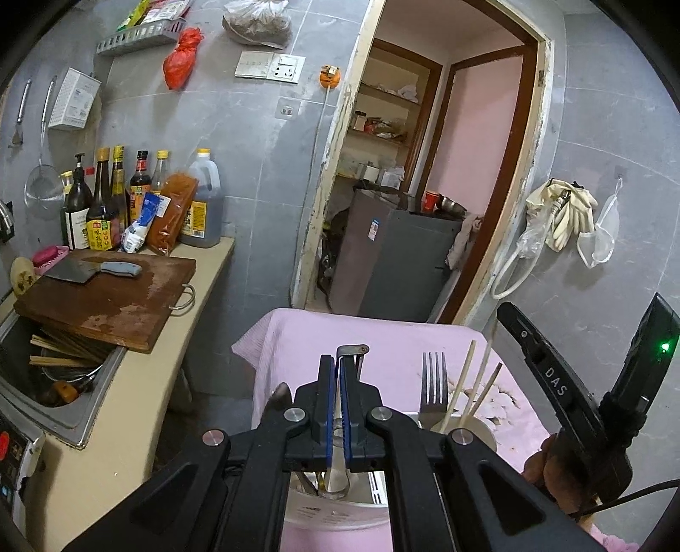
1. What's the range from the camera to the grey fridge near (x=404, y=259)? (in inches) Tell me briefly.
The depth of the grey fridge near (x=404, y=259) is 49.2 in.
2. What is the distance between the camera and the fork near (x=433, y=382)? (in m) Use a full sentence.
In this image, the depth of the fork near (x=433, y=382) is roughly 0.200 m.
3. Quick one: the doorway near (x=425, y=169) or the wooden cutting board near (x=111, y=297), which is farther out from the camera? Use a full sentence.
Comparing the doorway near (x=425, y=169) and the wooden cutting board near (x=111, y=297), the more distant object is the doorway.
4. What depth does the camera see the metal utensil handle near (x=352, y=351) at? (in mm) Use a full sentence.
The camera sees the metal utensil handle near (x=352, y=351) at a depth of 132 mm.
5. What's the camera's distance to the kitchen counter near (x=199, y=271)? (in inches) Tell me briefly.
The depth of the kitchen counter near (x=199, y=271) is 20.1 in.
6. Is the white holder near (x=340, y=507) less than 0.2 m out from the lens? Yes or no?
Yes.
